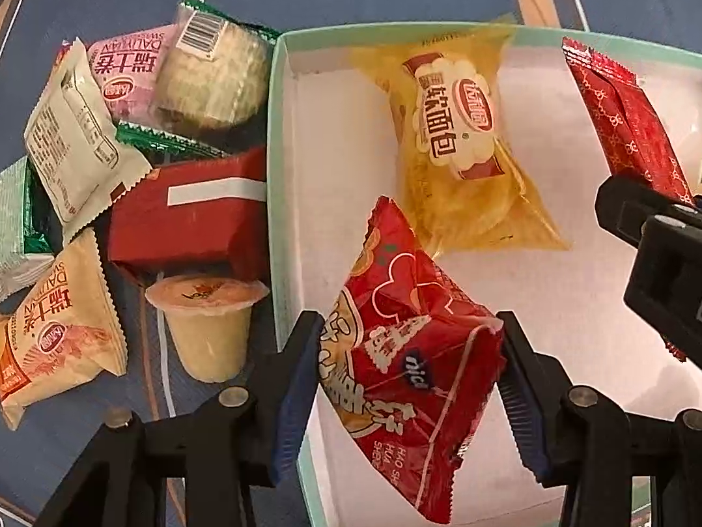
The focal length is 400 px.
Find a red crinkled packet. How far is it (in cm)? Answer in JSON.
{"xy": [411, 361], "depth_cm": 8.6}
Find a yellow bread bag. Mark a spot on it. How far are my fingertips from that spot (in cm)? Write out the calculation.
Where the fingertips would meet: pixel (404, 323), depth ≈ 13.1 cm
Yellow bread bag: pixel (465, 193), depth ≈ 13.3 cm
Ahead = object depth − fingertip depth = 13.3 − 13.1 = 0.2 cm
Right of the fingertips ≈ 2.1 cm
Down from the fingertips ≈ -4.3 cm
Distance = √(ahead² + right² + down²) = √(0.2² + 2.1² + (-4.3)²) = 4.8 cm
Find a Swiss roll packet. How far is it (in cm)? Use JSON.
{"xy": [86, 169], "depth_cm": 13.3}
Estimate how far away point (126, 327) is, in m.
0.149
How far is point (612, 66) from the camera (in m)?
0.145
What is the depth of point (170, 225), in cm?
14.1
